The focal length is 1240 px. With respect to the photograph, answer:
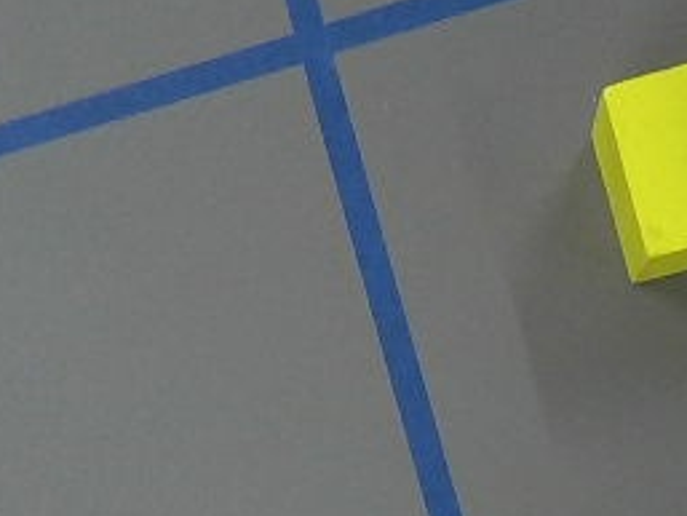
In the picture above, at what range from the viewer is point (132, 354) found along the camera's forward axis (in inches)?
15.73

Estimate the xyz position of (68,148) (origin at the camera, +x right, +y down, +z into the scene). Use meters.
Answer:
(-0.089, -0.035, 0.412)

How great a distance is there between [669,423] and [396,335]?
8.9 cm

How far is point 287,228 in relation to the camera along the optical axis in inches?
15.71

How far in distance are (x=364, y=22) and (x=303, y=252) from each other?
2.99 inches

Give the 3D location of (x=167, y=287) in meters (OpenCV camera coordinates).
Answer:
(-0.056, 0.010, 0.401)

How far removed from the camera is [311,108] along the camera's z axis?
15.88 inches

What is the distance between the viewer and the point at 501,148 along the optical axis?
394 mm

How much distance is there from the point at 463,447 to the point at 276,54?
13.9cm

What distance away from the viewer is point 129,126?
41.0 centimetres

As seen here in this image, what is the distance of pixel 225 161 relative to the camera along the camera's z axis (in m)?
0.404

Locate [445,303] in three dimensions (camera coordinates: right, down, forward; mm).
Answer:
(32, 14, 389)

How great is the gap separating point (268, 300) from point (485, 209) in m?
0.074

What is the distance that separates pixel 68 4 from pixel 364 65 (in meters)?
0.099

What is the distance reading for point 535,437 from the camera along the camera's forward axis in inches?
14.94

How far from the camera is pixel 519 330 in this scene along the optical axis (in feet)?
1.262

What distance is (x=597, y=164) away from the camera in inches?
15.32

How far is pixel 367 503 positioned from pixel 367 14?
0.510 ft
